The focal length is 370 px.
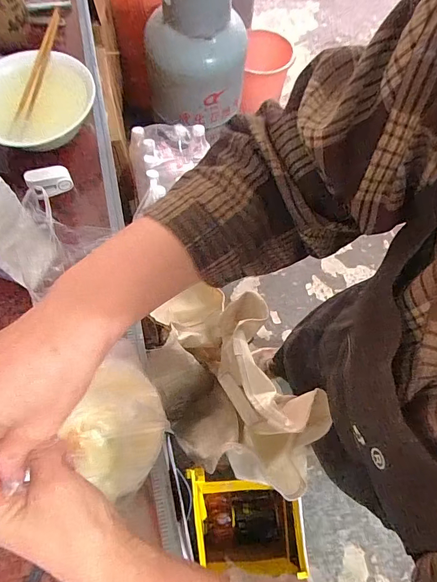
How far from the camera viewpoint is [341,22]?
1.877 meters

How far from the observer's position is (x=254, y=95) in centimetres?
155.1

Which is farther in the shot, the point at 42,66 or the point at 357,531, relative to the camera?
the point at 357,531

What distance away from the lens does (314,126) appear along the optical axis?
23.6 cm

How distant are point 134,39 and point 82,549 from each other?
1564mm

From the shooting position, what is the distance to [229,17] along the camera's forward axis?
3.668 ft

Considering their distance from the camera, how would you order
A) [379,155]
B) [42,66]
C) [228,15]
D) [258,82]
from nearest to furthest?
[379,155] < [42,66] < [228,15] < [258,82]

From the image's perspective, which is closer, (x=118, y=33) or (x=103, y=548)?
(x=103, y=548)

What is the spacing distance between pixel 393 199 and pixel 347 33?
6.691 feet

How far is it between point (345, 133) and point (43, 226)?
395mm

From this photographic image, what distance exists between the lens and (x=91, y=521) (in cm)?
21.9

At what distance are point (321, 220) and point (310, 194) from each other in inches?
0.83

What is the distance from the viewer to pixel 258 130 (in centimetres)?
28.8

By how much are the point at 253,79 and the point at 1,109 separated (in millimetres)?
1170

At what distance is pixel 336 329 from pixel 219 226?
1.122 feet

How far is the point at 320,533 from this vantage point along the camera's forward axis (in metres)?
1.053

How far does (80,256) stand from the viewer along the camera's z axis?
50.3cm

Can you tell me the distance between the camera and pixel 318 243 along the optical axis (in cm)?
31.2

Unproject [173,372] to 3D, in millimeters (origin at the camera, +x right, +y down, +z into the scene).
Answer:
(-88, 160, 711)

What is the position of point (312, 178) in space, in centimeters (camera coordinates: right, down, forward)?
(6.5, -7.7, 26.9)

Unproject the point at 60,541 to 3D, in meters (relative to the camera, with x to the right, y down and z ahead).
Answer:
(-0.095, 0.151, 0.212)

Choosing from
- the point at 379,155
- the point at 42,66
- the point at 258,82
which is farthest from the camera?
the point at 258,82

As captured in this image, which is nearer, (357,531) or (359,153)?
(359,153)
